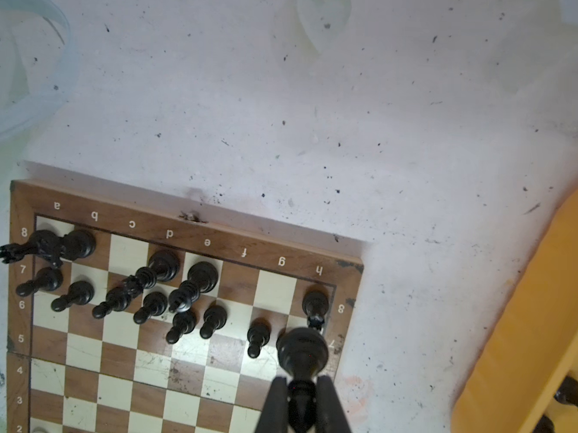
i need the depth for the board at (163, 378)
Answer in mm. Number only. 215
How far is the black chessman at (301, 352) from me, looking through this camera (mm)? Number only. 106
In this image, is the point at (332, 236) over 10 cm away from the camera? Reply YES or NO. YES
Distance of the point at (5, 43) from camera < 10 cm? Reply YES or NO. NO
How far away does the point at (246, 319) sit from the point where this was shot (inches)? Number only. 8.0
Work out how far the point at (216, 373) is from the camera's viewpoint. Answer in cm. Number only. 21.1
